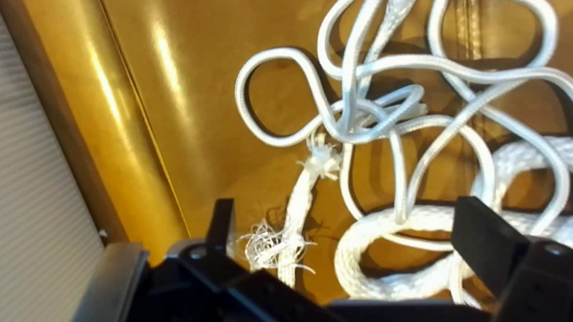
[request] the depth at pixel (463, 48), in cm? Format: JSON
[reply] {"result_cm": 22.8}
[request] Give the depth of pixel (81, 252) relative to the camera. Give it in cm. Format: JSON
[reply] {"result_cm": 35.3}
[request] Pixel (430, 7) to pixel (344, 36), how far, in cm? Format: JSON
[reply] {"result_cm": 4.9}
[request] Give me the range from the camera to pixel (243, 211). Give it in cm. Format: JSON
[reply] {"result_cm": 31.1}
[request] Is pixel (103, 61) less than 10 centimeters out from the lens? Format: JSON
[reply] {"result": false}
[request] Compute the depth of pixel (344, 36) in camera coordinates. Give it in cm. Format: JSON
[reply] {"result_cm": 24.3}
